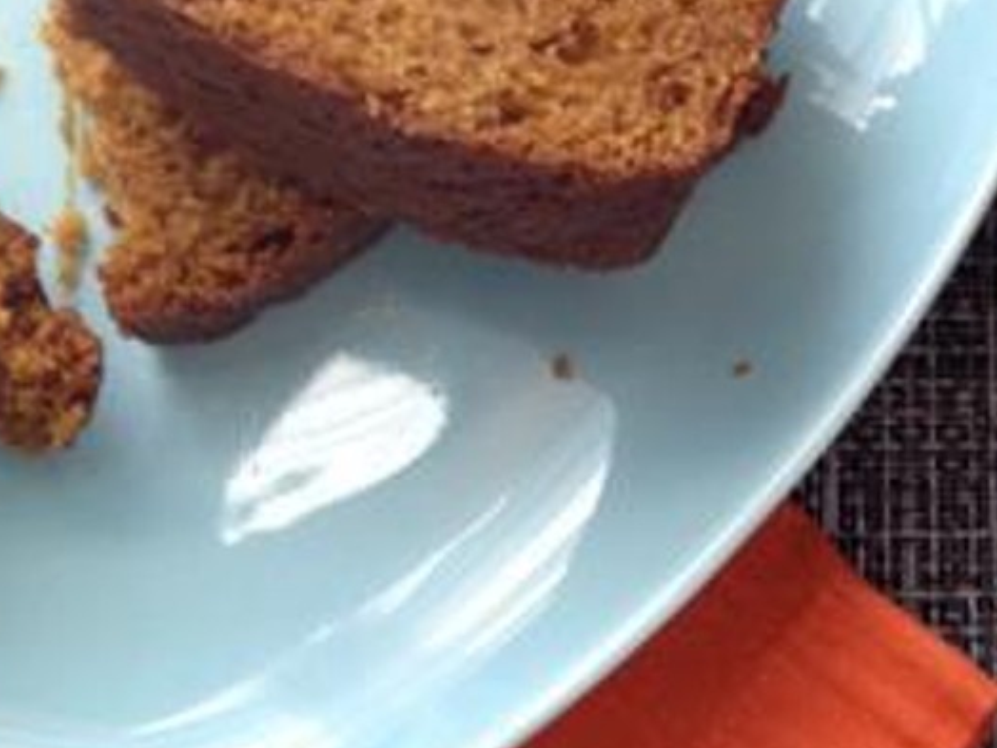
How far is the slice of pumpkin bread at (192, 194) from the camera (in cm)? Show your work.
Endpoints: (50, 9), (381, 237)
Actual size ≈ 4.2 cm
Size in pixels = √((381 − 50)² + (237 − 9)²) = 402 px
Focal length ≈ 2990 px
Depth = focal length × actual size / size in pixels = 2990 × 4.2 / 402 = 31.2 cm
